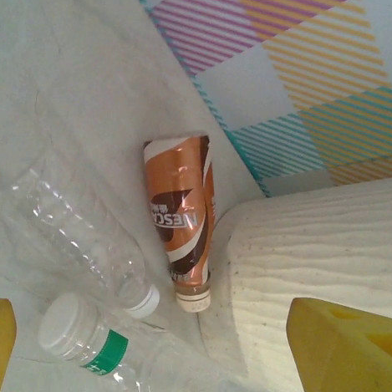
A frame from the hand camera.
- After a 20 cm push forward along its pointing axis, is the end effector still shy of the wrinkled pale bin at x=321, y=259?
- No
- Does the wrinkled pale bin at x=321, y=259 lie left or right of the jaws?
- Right
